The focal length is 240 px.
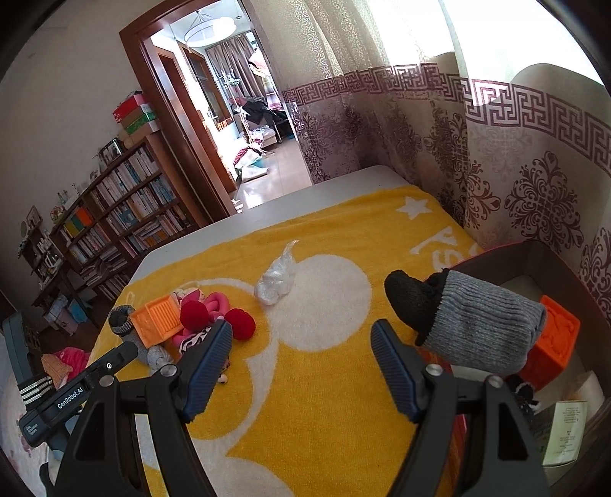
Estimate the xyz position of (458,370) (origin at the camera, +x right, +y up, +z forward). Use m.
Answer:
(0.142, -0.098, 0.158)

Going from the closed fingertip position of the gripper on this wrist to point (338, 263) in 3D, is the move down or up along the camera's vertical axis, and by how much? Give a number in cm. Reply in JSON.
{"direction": "up", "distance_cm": 3.3}

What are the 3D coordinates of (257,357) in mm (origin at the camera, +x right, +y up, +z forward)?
(-50, -112, 252)

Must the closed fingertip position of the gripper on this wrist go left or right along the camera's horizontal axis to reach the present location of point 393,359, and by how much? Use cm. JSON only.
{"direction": "right", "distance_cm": 3.6}

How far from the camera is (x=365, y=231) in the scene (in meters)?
0.36

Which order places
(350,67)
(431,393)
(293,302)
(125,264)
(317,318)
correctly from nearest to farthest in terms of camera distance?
(431,393) → (317,318) → (293,302) → (350,67) → (125,264)

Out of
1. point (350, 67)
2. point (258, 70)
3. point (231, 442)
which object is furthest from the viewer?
point (258, 70)

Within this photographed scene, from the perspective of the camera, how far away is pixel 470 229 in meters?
0.26

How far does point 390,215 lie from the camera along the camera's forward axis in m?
0.36

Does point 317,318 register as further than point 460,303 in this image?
Yes

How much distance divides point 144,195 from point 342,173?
1.53 meters

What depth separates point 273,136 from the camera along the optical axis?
3.79 m

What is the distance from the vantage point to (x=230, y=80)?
3002 millimetres

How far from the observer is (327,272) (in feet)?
1.05

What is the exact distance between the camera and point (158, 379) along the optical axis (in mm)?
65

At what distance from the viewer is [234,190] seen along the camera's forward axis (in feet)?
9.23

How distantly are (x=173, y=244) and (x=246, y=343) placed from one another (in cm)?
49.1

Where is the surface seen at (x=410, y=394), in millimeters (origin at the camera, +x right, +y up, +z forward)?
(37, -45, 64)

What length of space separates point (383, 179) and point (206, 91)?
417.7cm

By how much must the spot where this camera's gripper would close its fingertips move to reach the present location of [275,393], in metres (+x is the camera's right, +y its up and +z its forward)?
(-0.026, -0.098, 0.082)

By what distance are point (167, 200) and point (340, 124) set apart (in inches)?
56.78

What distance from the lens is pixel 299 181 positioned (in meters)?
2.48

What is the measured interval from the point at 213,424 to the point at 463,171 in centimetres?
52.4

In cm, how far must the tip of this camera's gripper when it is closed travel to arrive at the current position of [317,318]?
14.4

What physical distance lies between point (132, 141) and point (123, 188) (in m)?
0.37

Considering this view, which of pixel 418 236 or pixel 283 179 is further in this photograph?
pixel 283 179
